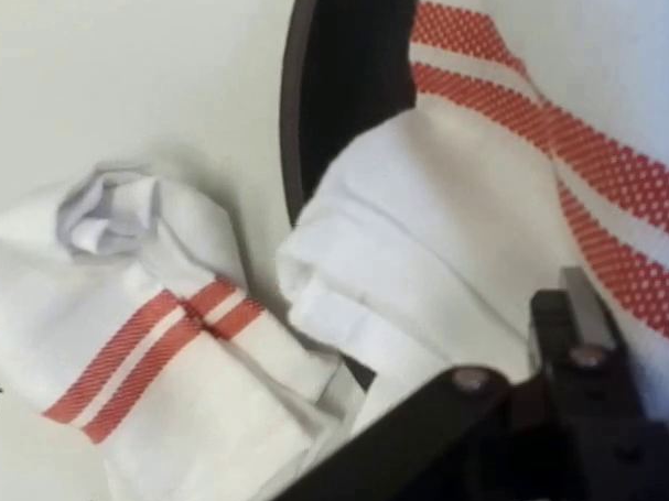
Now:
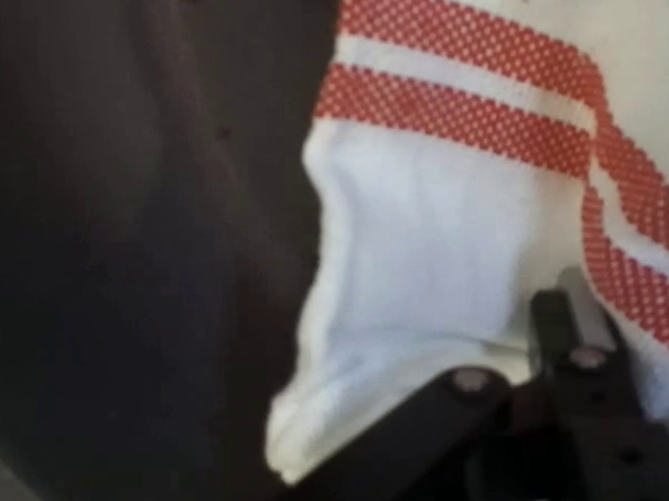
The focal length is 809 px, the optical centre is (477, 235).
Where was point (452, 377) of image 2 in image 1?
on the gripper
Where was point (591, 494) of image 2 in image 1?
on the gripper
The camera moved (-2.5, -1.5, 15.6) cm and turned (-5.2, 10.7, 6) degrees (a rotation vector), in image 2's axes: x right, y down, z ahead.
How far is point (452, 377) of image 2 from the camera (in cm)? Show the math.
Match in image 1: it moves with the camera, so can't triangulate
Depth by eye: about 11.9 cm
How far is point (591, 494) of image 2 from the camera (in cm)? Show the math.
Match in image 1: it moves with the camera, so can't triangulate
Depth by eye: about 9.2 cm
